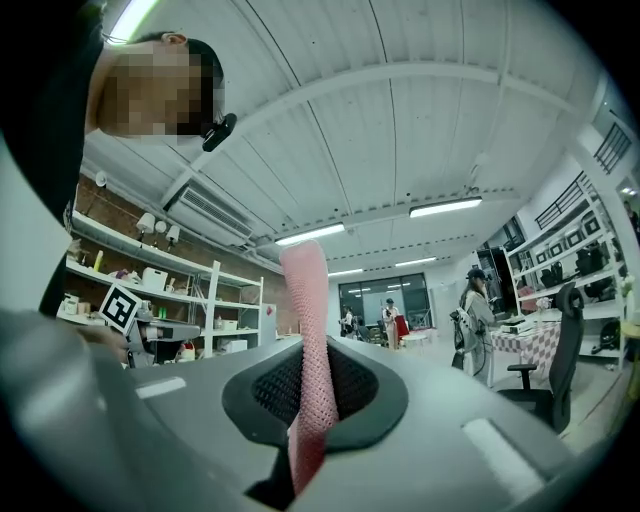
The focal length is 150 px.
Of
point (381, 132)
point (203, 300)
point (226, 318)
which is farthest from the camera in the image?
point (226, 318)

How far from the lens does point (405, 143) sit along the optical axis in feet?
4.219

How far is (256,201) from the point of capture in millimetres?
2111

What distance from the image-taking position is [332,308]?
5.757 m

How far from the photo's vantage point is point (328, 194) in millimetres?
2072

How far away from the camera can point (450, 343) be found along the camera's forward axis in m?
3.157

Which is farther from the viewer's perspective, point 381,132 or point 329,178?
point 329,178

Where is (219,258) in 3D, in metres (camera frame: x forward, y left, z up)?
(2.650, 1.958, 0.020)

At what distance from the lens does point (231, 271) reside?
113.06 inches

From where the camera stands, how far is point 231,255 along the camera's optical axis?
2.942m

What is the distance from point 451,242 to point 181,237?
20.059 ft

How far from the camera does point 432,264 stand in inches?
180.74

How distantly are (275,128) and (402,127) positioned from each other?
4.152 ft

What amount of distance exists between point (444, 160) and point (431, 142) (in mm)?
376

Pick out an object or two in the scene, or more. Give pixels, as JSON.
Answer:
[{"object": "cloth", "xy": [311, 339]}]

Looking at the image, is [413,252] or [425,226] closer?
[425,226]

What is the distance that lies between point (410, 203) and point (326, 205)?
4.514ft

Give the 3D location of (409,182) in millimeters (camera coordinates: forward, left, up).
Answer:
(1805, -1257, 1079)
